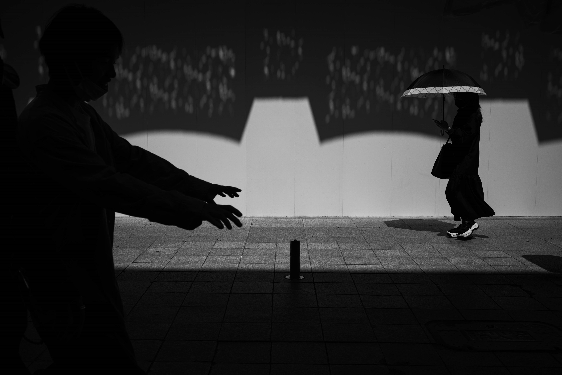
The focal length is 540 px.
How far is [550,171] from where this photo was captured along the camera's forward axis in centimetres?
1003

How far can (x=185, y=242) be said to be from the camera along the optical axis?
25.9 ft

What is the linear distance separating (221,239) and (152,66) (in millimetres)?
3699

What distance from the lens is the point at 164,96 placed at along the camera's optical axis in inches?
389

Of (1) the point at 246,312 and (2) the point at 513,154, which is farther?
(2) the point at 513,154

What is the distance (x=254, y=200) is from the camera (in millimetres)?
10063

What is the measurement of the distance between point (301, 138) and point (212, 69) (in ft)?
6.62

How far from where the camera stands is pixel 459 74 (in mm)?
7668

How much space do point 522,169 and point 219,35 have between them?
19.9ft

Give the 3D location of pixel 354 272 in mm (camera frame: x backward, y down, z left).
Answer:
(-6249, 984, -846)

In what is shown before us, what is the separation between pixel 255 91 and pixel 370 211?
306 cm

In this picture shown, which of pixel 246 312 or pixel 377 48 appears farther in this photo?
pixel 377 48

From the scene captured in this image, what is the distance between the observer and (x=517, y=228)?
359 inches

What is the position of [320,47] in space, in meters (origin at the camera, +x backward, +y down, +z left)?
(-9.70, -2.50, -0.71)

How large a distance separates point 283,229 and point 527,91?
16.9ft

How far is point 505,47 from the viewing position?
9758mm

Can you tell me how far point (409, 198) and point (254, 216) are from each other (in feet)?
9.50

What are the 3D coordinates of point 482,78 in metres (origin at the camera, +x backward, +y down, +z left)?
(-9.80, -1.97, -3.64)

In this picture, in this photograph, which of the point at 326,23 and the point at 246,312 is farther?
the point at 326,23

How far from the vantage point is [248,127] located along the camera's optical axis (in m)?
9.88

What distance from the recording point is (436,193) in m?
10.0
